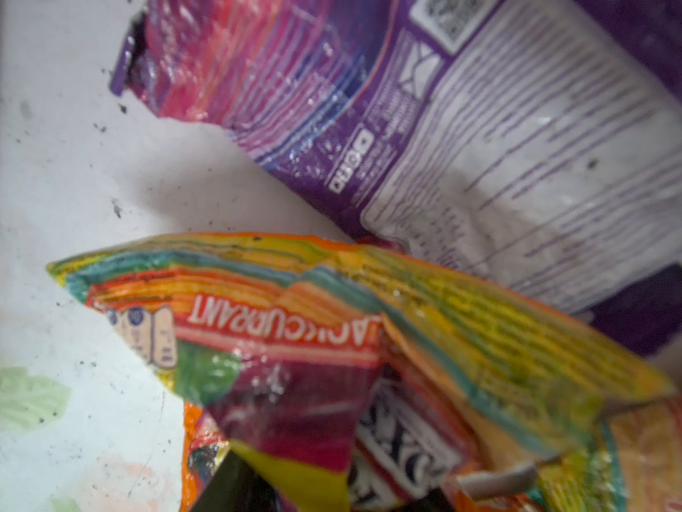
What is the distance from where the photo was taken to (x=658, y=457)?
0.281ft

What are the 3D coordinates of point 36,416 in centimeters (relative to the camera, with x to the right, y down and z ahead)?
(-13.3, 6.5, 11.1)

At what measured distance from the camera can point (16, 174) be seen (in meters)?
0.093

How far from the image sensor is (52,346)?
10.5 centimetres

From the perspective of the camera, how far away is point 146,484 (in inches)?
4.71

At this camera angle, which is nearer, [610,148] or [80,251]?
[610,148]

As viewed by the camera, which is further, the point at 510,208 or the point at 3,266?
the point at 3,266

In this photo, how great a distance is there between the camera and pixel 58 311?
103 millimetres

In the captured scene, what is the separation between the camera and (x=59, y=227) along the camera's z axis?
0.097m

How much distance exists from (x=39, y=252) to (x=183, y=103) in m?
0.086

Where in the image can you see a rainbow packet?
[362,319]

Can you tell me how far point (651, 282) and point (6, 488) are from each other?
0.821 feet

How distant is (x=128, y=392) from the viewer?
110 mm

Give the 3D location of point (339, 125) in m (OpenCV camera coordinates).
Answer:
(-0.001, -0.029, 0.069)

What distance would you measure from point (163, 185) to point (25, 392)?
0.350 ft

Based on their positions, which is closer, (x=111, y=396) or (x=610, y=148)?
(x=610, y=148)

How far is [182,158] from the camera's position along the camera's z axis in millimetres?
94
